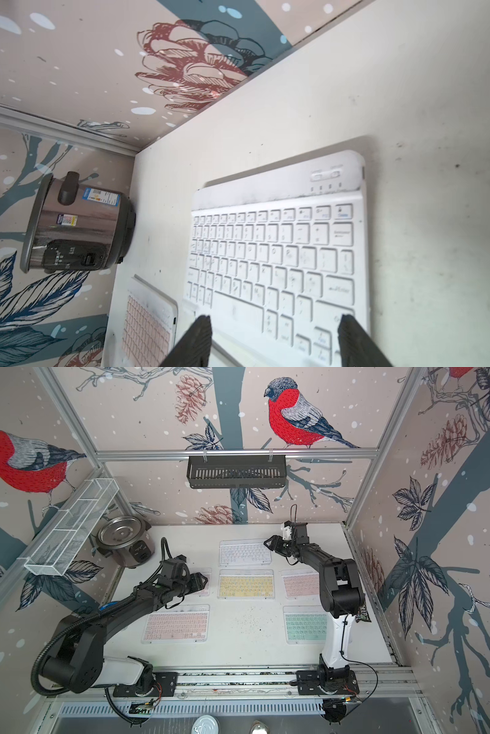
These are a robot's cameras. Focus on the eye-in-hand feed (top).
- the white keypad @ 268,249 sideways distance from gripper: 7 mm left
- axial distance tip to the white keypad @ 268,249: 98 mm
